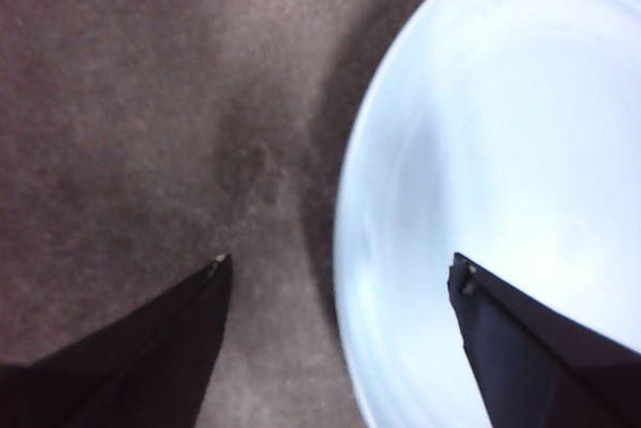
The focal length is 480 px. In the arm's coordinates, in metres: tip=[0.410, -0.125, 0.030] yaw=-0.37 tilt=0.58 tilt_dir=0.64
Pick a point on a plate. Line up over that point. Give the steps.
Plate: pixel (511, 145)
Where the gripper would land: (331, 268)
Error right in the image ≈ 0.067 m
Error up in the image ≈ 0.041 m
Image right, in the arm's axes = (cos(yaw), sin(yaw)) = (cos(-0.37), sin(-0.37)) = (0.932, -0.362)
Image up, in the arm's axes = (-sin(yaw), cos(yaw)) = (0.362, 0.932)
Move = error right * image right + error up * image up = 0.067 * (0.932, -0.362) + 0.041 * (0.362, 0.932) = (0.077, 0.014) m
Target = tip + move = (0.410, -0.125) + (0.077, 0.014) = (0.487, -0.111) m
Length of the move = sqrt(0.077^2 + 0.014^2) = 0.078 m
Lined up already (within 0.02 m)? 0.078 >= 0.02, so no
